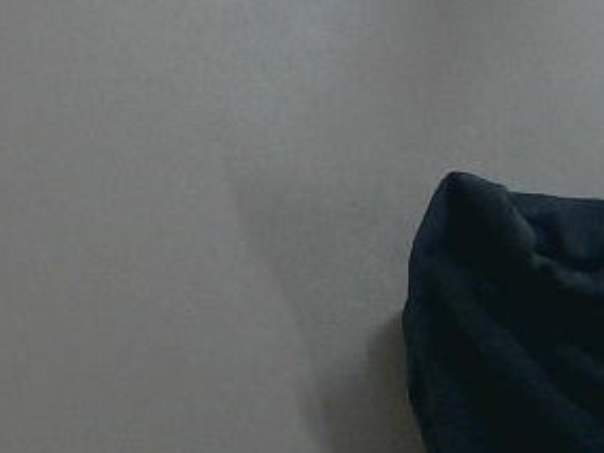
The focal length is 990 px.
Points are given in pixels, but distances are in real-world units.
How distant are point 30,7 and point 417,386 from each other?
0.20 m

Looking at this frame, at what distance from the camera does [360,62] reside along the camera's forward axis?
389 millimetres

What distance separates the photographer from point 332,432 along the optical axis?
318 millimetres

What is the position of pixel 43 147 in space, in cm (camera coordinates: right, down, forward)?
(-9.0, -2.8, 34.4)

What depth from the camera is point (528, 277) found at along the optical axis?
0.31 metres

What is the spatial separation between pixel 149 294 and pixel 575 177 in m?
0.17

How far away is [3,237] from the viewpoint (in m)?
0.33

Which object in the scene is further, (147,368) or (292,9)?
(292,9)

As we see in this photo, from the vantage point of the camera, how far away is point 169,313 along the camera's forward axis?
1.069ft

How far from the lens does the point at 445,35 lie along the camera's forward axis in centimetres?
40.4

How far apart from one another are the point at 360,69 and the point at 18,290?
0.16 meters

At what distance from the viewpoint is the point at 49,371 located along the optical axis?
0.31 metres

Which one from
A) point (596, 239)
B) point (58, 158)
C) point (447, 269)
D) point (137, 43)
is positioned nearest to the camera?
point (596, 239)

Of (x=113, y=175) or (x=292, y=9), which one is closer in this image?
(x=113, y=175)

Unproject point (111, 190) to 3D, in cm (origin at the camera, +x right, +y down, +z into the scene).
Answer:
(-6.6, -1.3, 34.2)

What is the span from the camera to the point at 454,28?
0.41 meters

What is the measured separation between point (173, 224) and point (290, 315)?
51 millimetres

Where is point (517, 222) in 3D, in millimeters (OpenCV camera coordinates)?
(66, -1, 303)

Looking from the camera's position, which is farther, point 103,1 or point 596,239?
point 103,1

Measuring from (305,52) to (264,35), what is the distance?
0.056ft

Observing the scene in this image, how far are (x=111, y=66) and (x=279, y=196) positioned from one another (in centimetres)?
8.0

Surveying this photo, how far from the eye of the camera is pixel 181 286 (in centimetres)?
33.1

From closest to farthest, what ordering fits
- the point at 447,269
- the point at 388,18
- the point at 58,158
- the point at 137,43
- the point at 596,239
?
the point at 596,239, the point at 447,269, the point at 58,158, the point at 137,43, the point at 388,18
